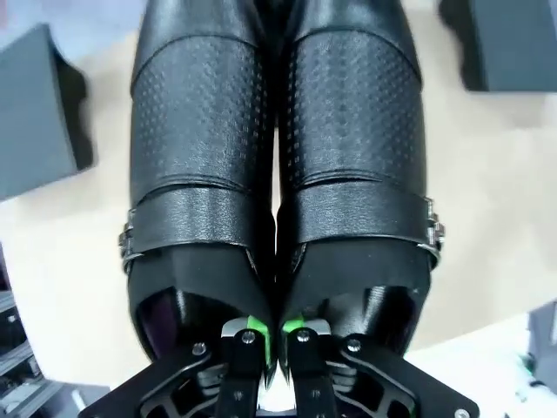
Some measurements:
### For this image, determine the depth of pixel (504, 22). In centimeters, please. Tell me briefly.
In this image, the depth of pixel (504, 22) is roughly 32.5cm.

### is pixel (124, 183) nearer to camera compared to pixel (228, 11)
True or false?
False.

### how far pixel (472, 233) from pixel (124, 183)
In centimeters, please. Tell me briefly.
From pixel (472, 233) to pixel (124, 183) it is 55.2cm.

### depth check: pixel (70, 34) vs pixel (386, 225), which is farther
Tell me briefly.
Seen from the camera, of pixel (70, 34) and pixel (386, 225) the further one is pixel (70, 34).

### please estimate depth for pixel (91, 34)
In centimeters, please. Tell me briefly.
Pixel (91, 34) is at a depth of 42.6cm.

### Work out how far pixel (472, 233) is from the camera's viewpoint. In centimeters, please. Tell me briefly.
Pixel (472, 233) is at a depth of 43.9cm.

